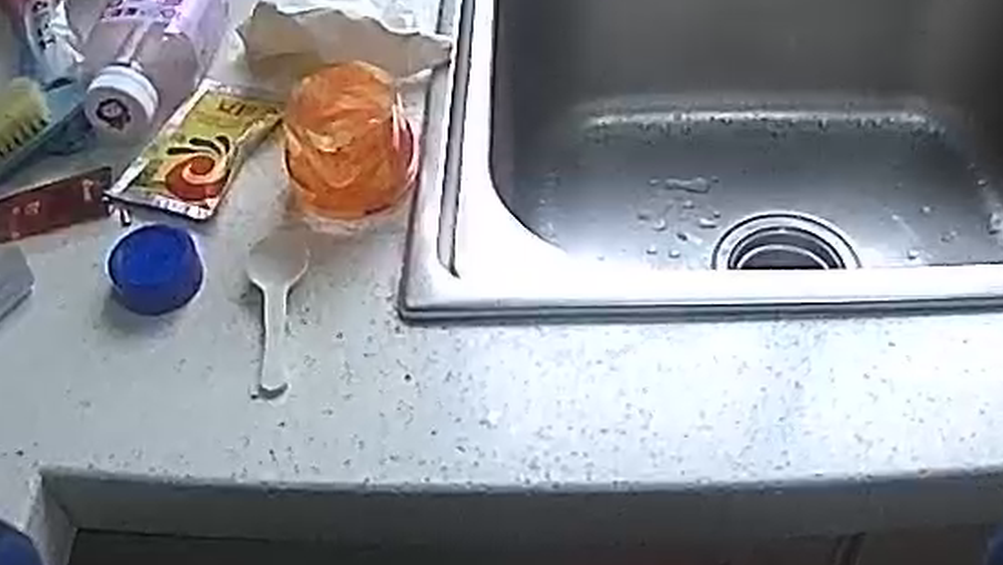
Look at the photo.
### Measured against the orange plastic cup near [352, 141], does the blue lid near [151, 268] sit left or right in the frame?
left

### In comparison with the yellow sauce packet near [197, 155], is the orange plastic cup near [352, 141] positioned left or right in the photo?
right

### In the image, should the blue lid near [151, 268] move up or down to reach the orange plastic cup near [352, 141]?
up

